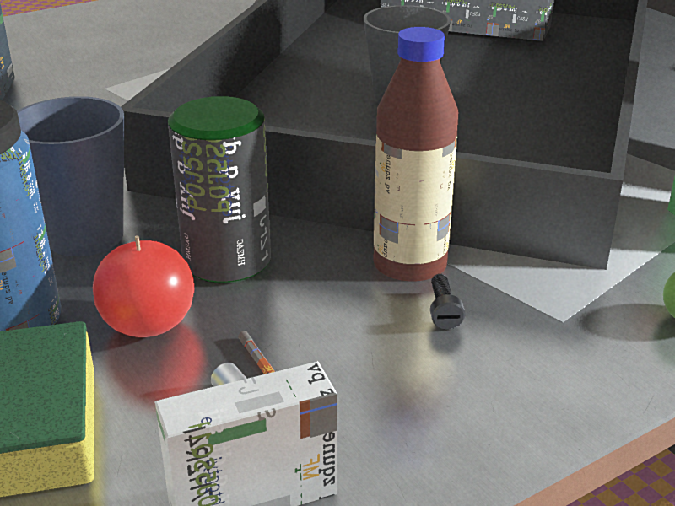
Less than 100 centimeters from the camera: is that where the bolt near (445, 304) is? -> yes
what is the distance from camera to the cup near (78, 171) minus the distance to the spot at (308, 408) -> The front-to-back separation from the spot at (308, 408) back to the cup near (78, 171) is 19.8 centimeters.
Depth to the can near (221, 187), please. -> Along the camera's viewing axis, the can near (221, 187) is 63.2 centimeters out.
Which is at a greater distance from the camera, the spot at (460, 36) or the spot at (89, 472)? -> Between the spot at (460, 36) and the spot at (89, 472), the one lying at greater depth is the spot at (460, 36).
